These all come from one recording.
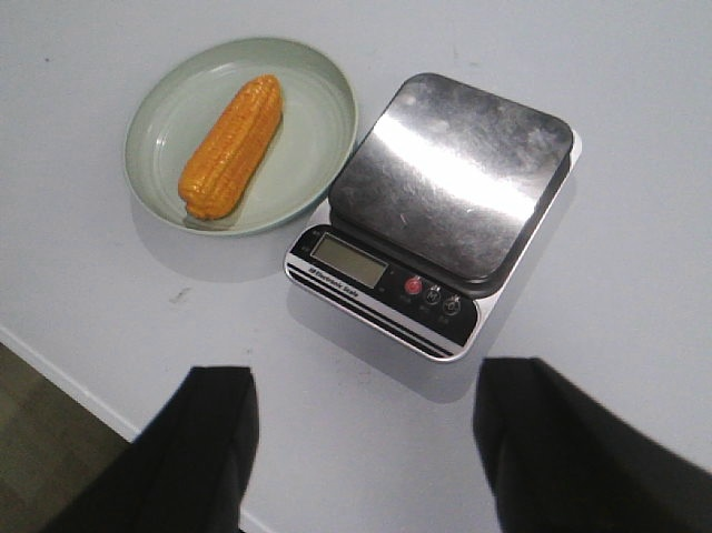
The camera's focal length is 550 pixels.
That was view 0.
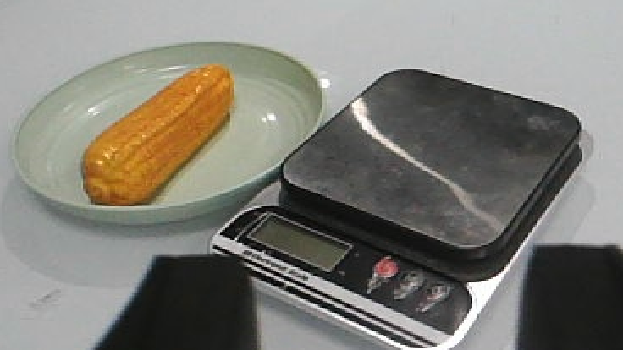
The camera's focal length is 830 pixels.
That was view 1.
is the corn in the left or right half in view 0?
left
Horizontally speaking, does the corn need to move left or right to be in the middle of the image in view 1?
right
